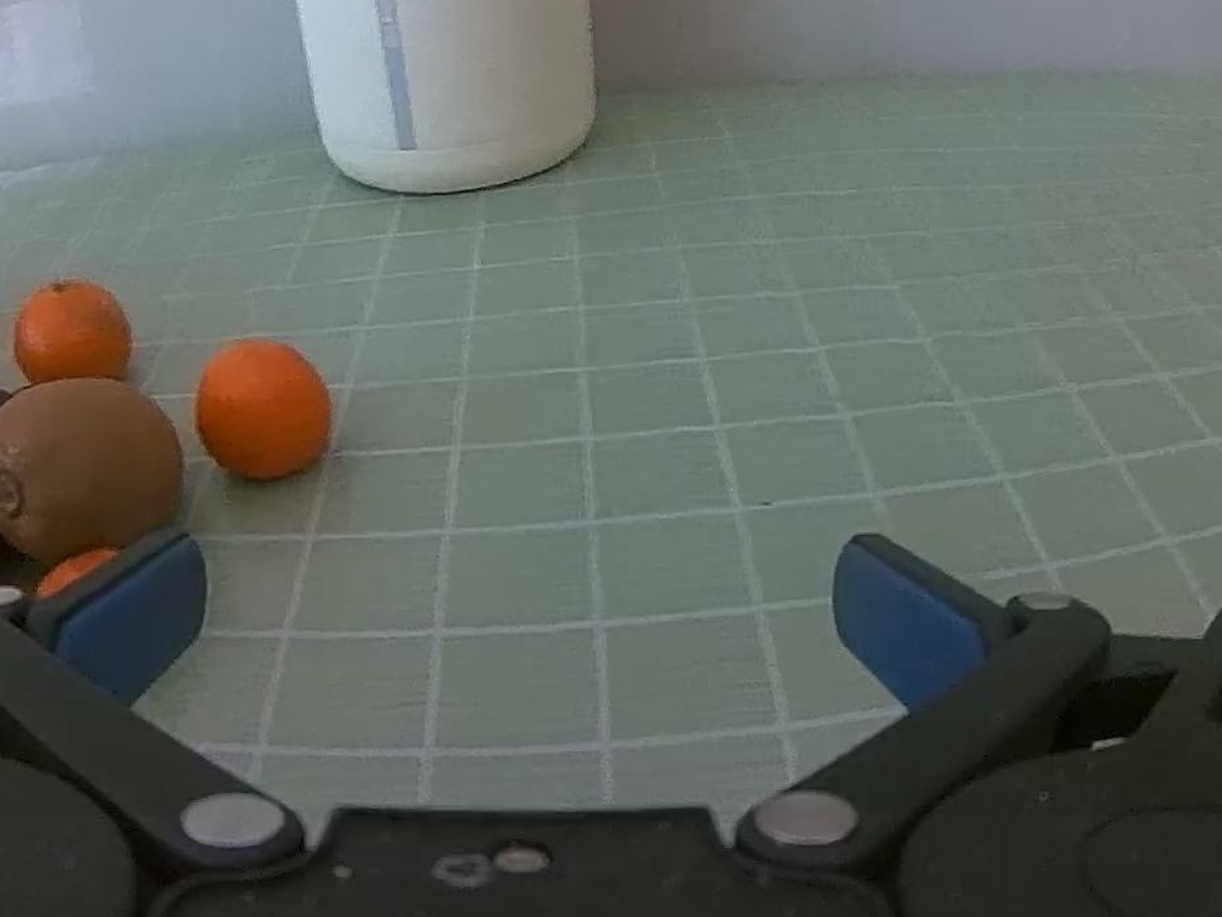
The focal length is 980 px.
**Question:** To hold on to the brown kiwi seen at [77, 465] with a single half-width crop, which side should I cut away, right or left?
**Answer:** right

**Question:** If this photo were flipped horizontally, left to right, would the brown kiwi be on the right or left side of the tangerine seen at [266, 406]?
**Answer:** right

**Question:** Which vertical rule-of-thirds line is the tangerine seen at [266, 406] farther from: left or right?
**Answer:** right

